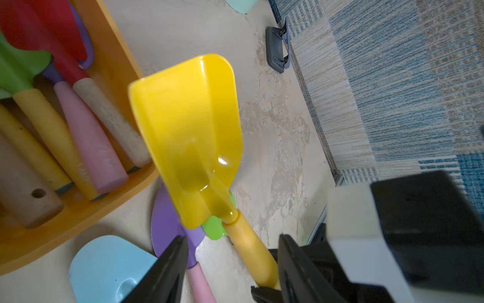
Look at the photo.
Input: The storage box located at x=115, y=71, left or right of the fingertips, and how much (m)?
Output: It's 0.123 metres left.
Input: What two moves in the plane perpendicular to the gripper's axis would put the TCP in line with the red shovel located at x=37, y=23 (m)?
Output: In the gripper's own frame, pointing the fingers straight at the red shovel located at x=37, y=23 calls for a shift of 0.165 metres left and 0.111 metres up.
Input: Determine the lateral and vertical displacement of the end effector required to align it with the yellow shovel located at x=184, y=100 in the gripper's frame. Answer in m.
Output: The gripper should go 0.027 metres left and 0.068 metres up.
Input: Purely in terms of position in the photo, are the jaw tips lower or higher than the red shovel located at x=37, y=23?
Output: In the photo, the jaw tips appear lower than the red shovel located at x=37, y=23.
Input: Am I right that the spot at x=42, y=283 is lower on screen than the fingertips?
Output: Yes.
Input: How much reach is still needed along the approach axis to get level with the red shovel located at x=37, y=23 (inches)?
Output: 4.3 inches more.
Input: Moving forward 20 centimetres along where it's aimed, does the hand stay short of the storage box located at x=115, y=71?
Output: no
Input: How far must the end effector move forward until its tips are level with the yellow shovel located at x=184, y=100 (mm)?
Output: Approximately 29 millimetres.
